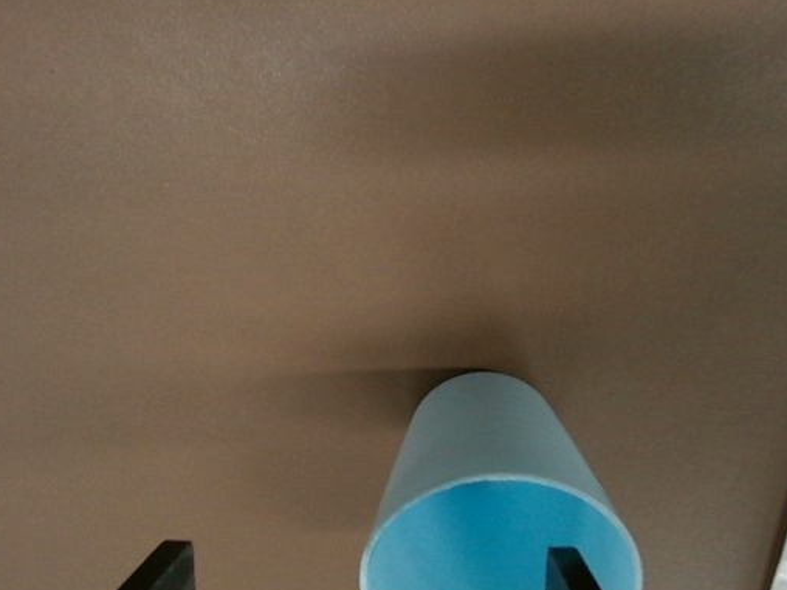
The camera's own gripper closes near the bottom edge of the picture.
Relative to the gripper, where exactly is the blue cup: left/right, above/below, ahead/behind (millimetres)? Just the number. Count right and down and forward as positive.
=> (31, 25, 40)
